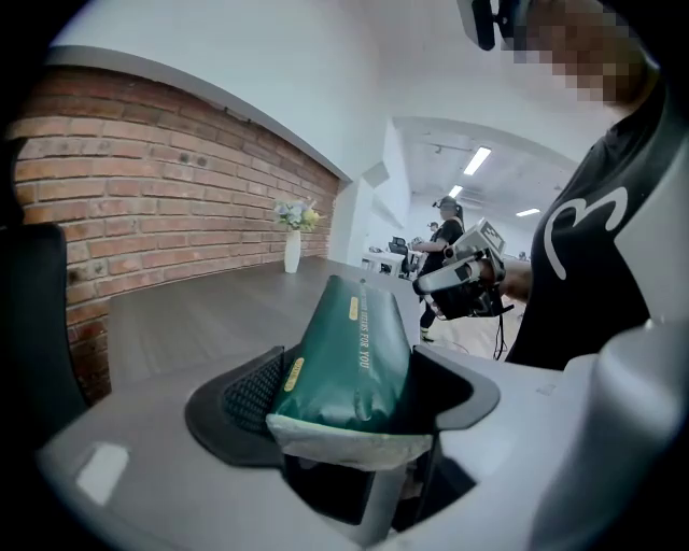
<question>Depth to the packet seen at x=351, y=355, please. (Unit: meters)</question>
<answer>Estimated at 0.100 m.</answer>
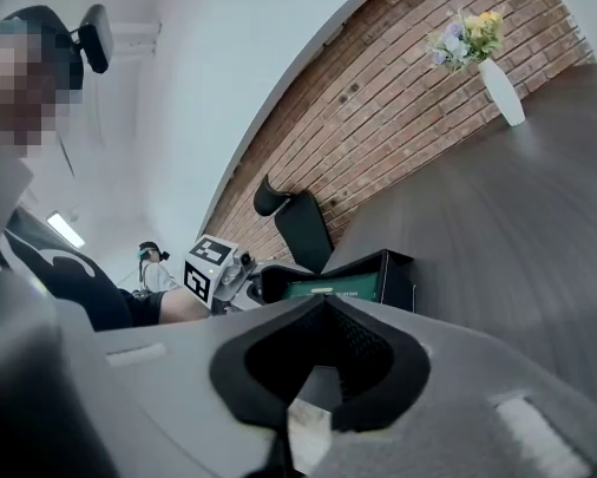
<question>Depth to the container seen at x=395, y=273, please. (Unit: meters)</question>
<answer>Estimated at 0.206 m.</answer>
